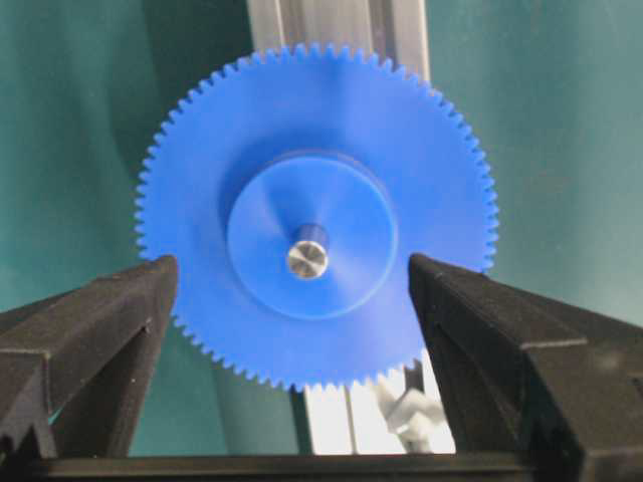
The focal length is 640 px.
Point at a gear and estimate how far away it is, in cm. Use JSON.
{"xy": [315, 166], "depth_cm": 19.8}
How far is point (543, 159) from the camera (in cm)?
25.6
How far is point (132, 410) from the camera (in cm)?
13.6
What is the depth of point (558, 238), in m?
0.27
